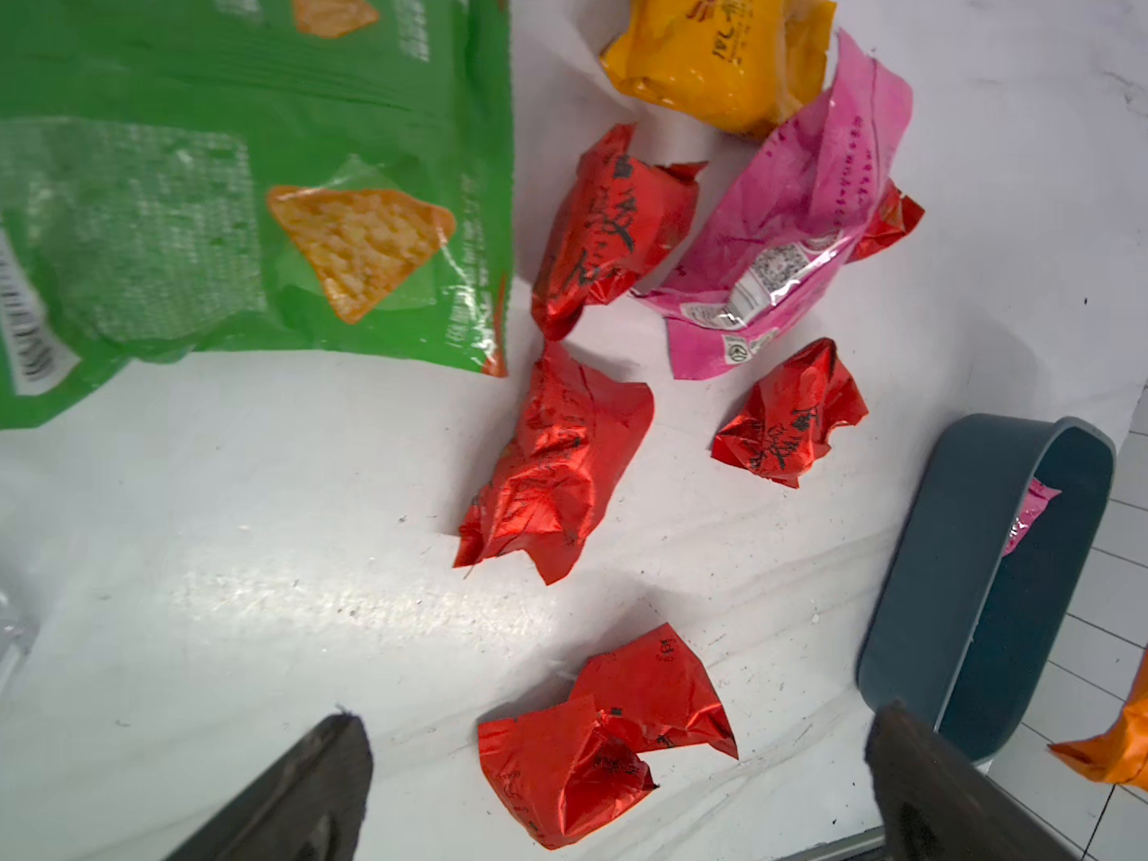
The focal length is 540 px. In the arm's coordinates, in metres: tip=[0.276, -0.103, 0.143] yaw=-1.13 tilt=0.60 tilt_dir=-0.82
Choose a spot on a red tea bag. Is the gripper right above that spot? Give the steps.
Red tea bag: pixel (806, 398)
Where the gripper would land: (405, 483)
Gap right in the picture ≈ 0.165 m
Gap up in the picture ≈ 0.017 m
Picture right, in the arm's axes = (cos(yaw), sin(yaw)) = (cos(-1.13), sin(-1.13)) = (0.427, -0.904)
Picture up, in the arm's axes = (-sin(yaw), cos(yaw)) = (0.904, 0.427)
Move = gap right * picture right + gap up * picture up = 0.165 * (0.427, -0.904) + 0.017 * (0.904, 0.427) = (0.086, -0.142) m
Target = tip + move = (0.276, -0.103) + (0.086, -0.142) = (0.362, -0.245) m
Length of the move = sqrt(0.086^2 + (-0.142)^2) = 0.166 m
Lined up (within 0.02 m)? 0.166 >= 0.02, so no
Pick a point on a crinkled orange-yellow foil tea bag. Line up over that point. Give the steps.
Crinkled orange-yellow foil tea bag: pixel (721, 47)
Where the gripper would land: (405, 483)
Gap right in the picture ≈ 0.110 m
Gap up in the picture ≈ 0.138 m
Picture right, in the arm's axes = (cos(yaw), sin(yaw)) = (cos(-1.13), sin(-1.13)) = (0.427, -0.904)
Picture up, in the arm's axes = (-sin(yaw), cos(yaw)) = (0.904, 0.427)
Move = gap right * picture right + gap up * picture up = 0.110 * (0.427, -0.904) + 0.138 * (0.904, 0.427) = (0.172, -0.041) m
Target = tip + move = (0.276, -0.103) + (0.172, -0.041) = (0.448, -0.144) m
Length of the move = sqrt(0.172^2 + (-0.041)^2) = 0.177 m
Lined up already (within 0.02 m)? 0.177 >= 0.02, so no
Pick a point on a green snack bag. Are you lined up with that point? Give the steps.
Green snack bag: pixel (212, 183)
Where the gripper would land: (405, 483)
Gap right in the picture ≈ -0.043 m
Gap up in the picture ≈ 0.090 m
Picture right, in the arm's axes = (cos(yaw), sin(yaw)) = (cos(-1.13), sin(-1.13)) = (0.427, -0.904)
Picture up, in the arm's axes = (-sin(yaw), cos(yaw)) = (0.904, 0.427)
Move = gap right * picture right + gap up * picture up = -0.043 * (0.427, -0.904) + 0.090 * (0.904, 0.427) = (0.063, 0.077) m
Target = tip + move = (0.276, -0.103) + (0.063, 0.077) = (0.339, -0.026) m
Length of the move = sqrt(0.063^2 + 0.077^2) = 0.099 m
Lined up (within 0.02 m)? 0.099 >= 0.02, so no
